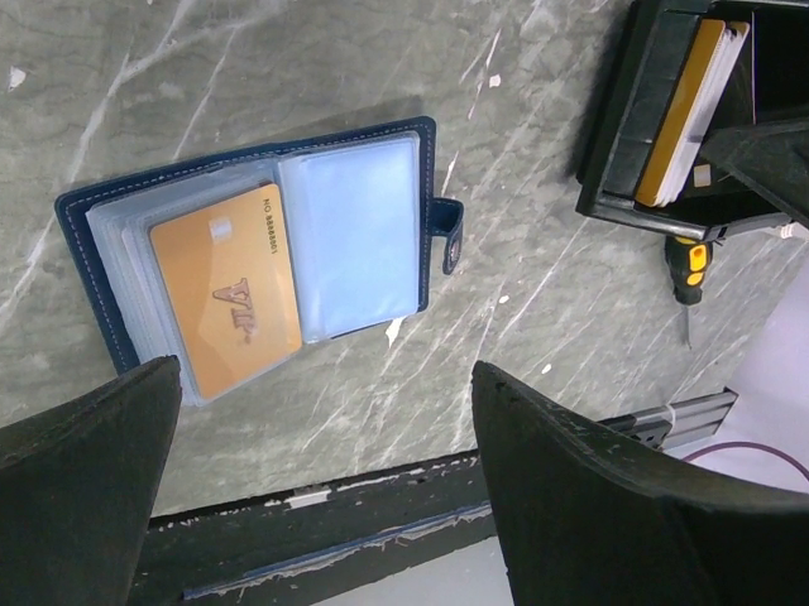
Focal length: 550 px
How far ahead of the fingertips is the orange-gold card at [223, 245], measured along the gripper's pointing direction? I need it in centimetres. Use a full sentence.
For the fingertips to be even with the orange-gold card, the arm must advance 7 cm.
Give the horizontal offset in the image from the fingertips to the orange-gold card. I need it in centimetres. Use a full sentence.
The sideways correction needed to align the end effector with the orange-gold card is 4 cm to the left.
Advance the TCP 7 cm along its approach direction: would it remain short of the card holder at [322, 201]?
yes
